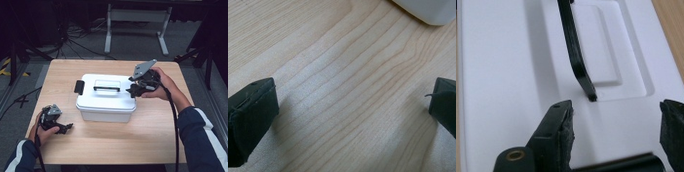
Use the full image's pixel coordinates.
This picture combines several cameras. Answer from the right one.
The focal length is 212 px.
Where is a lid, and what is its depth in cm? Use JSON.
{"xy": [499, 62], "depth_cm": 14.7}
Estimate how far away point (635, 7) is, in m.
0.207
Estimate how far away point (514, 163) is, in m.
0.064
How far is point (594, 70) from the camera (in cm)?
17.0
